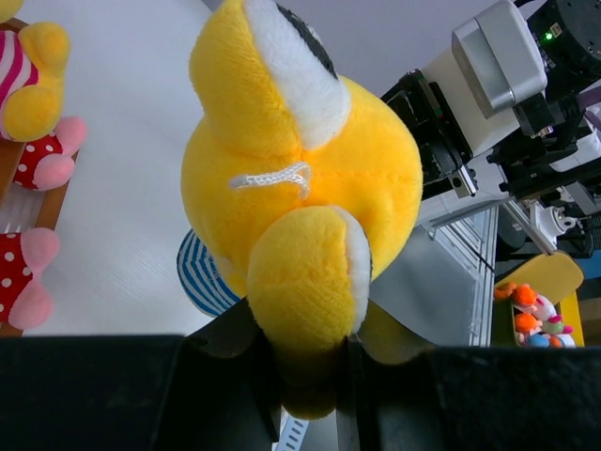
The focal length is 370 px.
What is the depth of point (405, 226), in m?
0.106
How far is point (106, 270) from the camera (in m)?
0.481
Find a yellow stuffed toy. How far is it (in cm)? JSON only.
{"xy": [301, 168], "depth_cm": 9.1}
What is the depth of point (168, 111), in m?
0.622
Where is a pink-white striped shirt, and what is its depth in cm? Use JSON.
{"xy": [20, 74], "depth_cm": 28.8}
